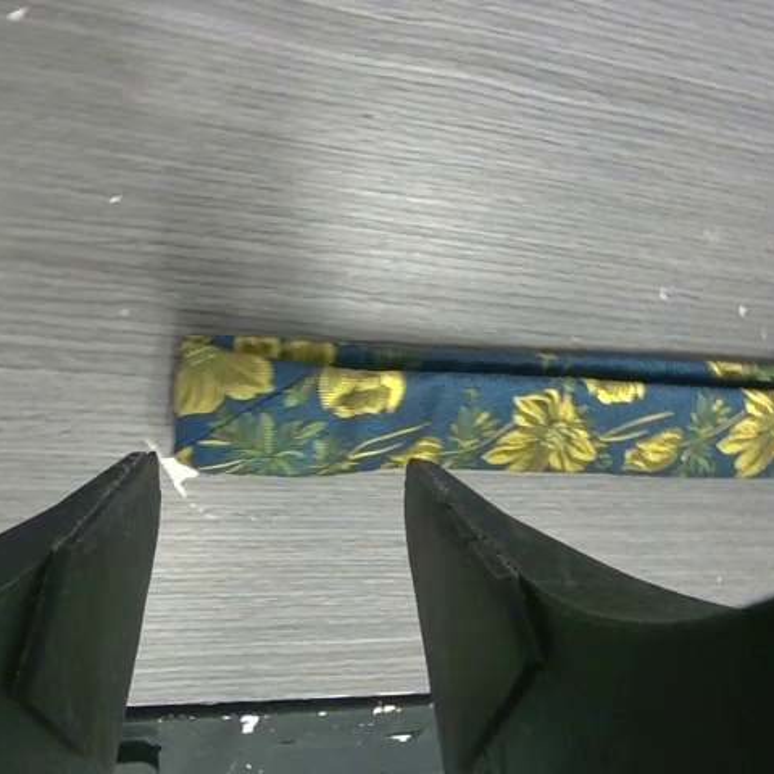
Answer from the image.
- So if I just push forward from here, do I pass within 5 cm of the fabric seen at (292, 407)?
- Yep
